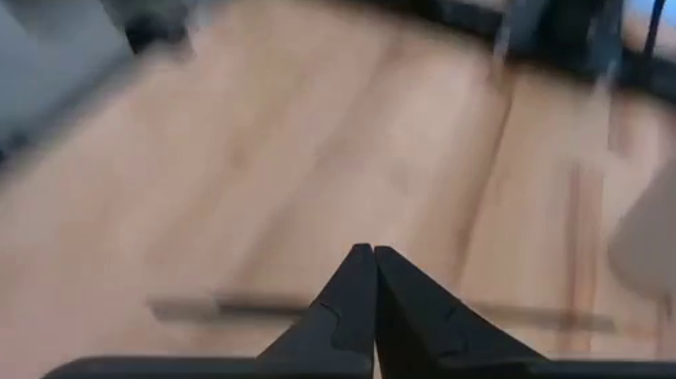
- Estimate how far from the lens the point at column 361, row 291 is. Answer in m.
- 0.078 m from the camera.
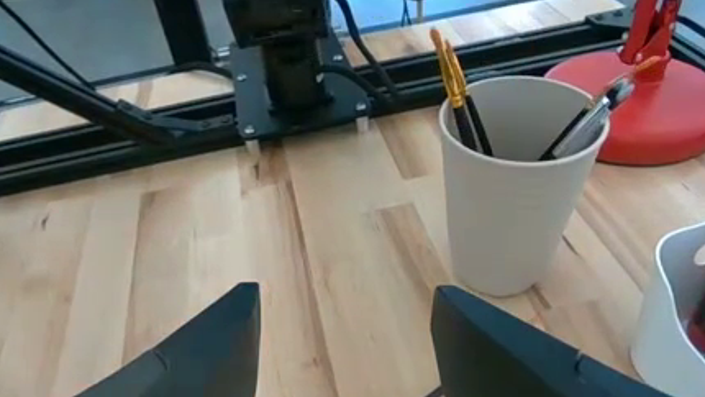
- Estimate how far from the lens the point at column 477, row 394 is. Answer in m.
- 0.084 m from the camera.
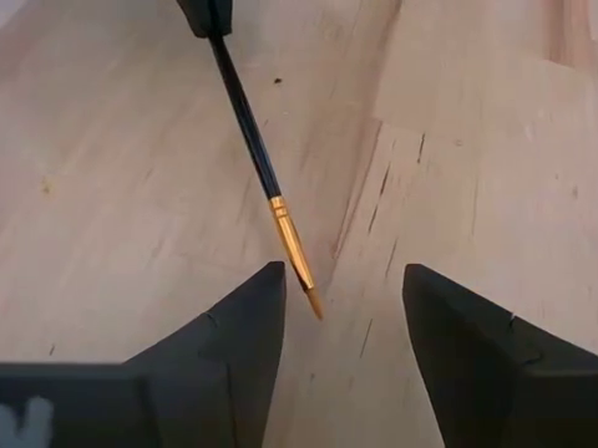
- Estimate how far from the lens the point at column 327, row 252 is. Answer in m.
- 0.123 m from the camera.
